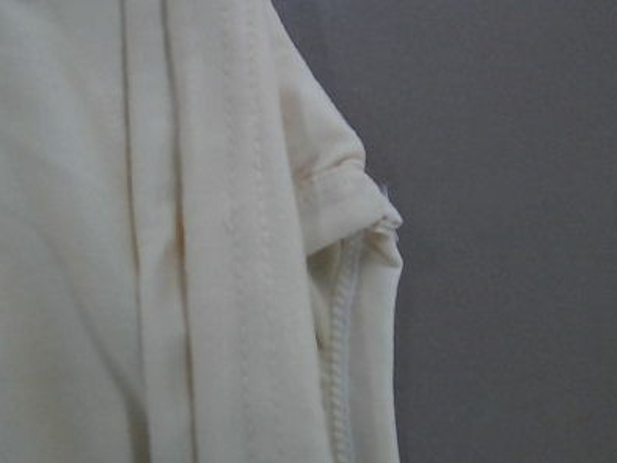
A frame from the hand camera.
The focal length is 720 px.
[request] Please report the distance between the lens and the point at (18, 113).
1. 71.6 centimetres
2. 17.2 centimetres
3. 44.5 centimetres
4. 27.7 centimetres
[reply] 2
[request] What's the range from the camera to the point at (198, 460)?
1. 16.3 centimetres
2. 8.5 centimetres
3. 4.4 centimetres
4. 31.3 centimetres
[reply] 1
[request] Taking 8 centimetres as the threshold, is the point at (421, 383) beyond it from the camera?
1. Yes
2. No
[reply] 1
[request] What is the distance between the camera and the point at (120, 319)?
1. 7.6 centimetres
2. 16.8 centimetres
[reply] 2
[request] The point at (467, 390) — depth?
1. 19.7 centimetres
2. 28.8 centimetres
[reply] 1
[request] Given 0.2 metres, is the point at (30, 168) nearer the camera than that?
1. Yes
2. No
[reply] 1
